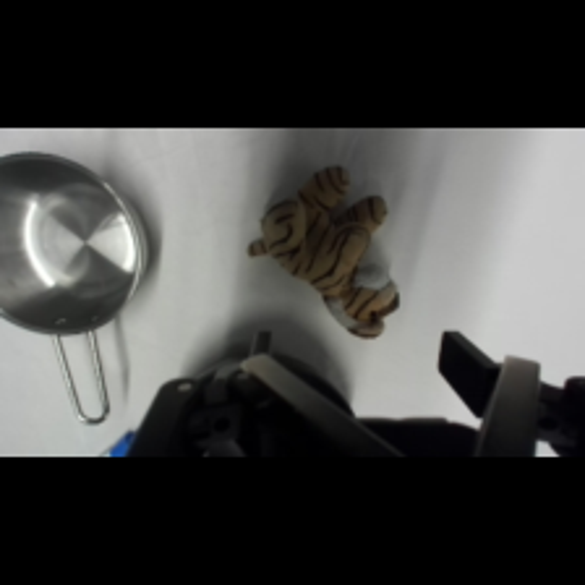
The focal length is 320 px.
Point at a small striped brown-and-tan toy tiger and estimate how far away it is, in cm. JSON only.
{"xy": [327, 249], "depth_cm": 23.3}
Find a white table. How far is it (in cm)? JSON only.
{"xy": [497, 210], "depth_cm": 29.5}
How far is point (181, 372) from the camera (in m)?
0.31
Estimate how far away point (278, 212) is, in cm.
22.3
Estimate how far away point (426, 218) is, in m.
0.29
